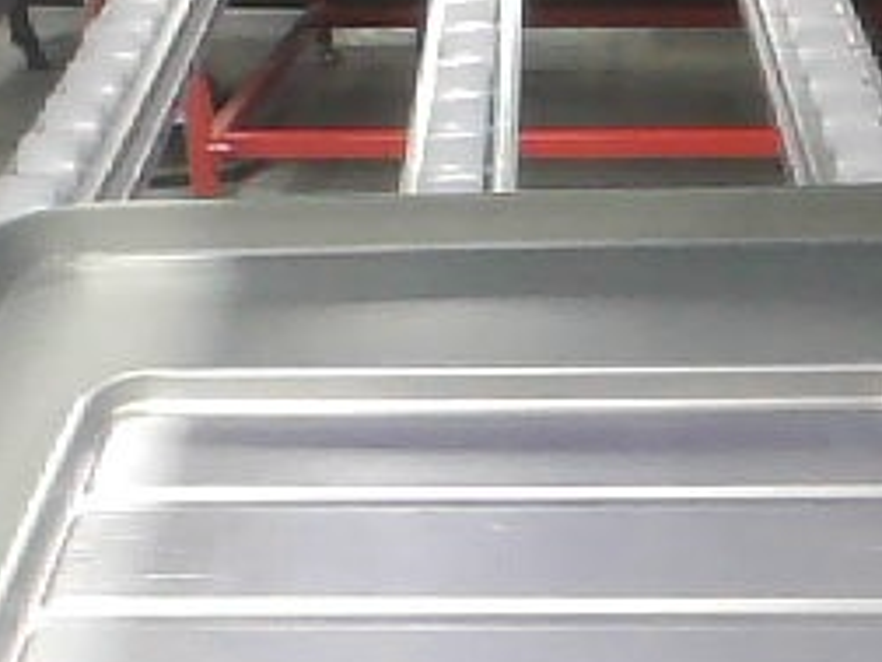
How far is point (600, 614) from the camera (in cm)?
39.5
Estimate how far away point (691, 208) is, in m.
0.549
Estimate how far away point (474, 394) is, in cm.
47.1
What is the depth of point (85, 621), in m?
0.398
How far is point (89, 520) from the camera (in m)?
0.429
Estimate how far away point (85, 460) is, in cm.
44.9
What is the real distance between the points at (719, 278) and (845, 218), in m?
0.048
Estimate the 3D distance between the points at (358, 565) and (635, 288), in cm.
15.9
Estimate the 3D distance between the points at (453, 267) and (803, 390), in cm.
13.3
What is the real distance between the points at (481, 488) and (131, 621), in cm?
9.5
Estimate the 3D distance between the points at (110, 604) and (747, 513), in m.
0.156
